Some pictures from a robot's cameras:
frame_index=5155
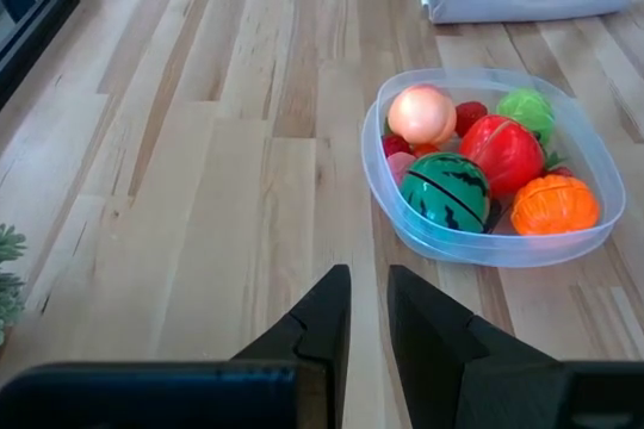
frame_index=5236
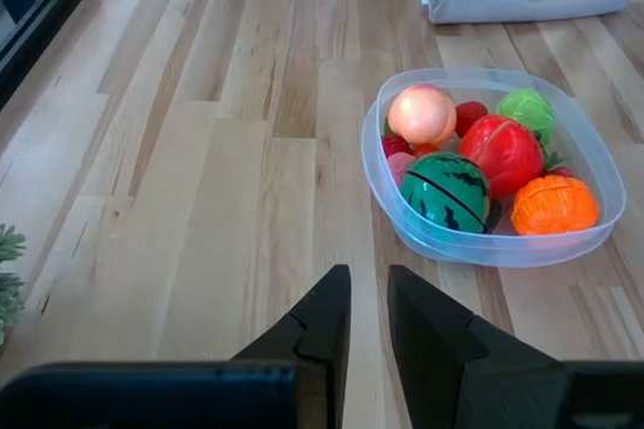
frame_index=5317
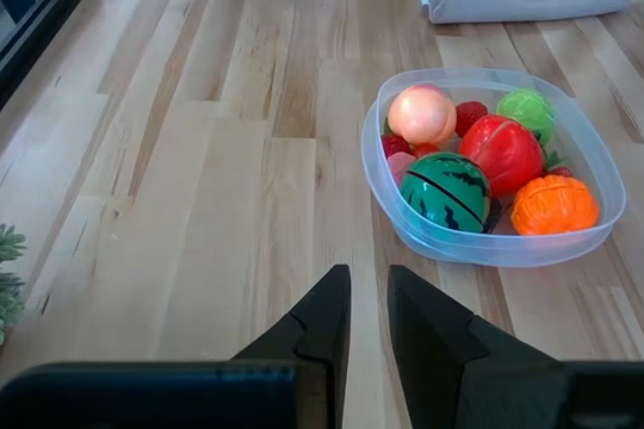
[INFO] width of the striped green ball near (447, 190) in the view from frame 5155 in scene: 2.2 inches
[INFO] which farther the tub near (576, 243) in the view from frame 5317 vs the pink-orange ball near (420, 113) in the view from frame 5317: The pink-orange ball
